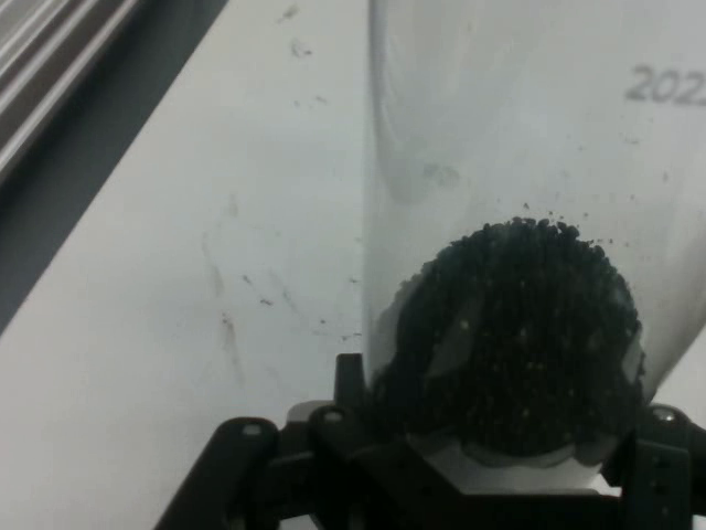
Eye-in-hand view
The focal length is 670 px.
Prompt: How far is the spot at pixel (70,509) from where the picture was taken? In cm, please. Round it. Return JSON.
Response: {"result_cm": 24}

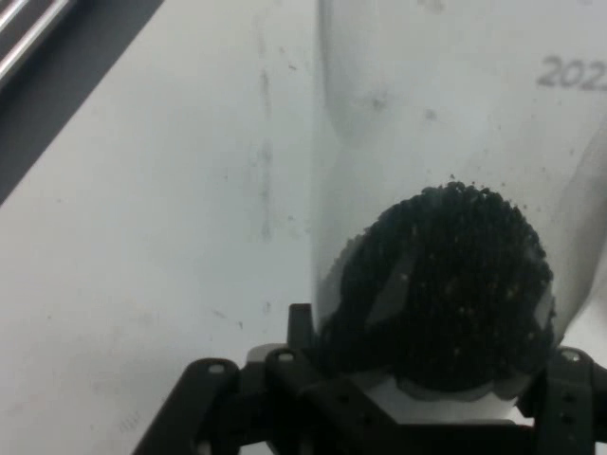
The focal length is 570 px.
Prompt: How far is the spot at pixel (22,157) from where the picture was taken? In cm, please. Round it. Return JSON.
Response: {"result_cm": 34}

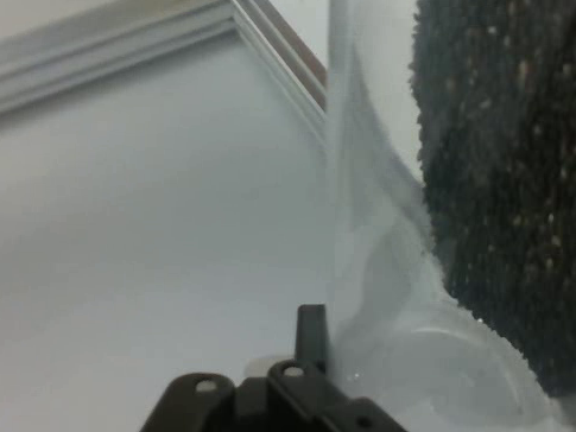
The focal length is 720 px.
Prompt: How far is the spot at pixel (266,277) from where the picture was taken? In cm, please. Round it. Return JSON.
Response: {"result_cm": 72}

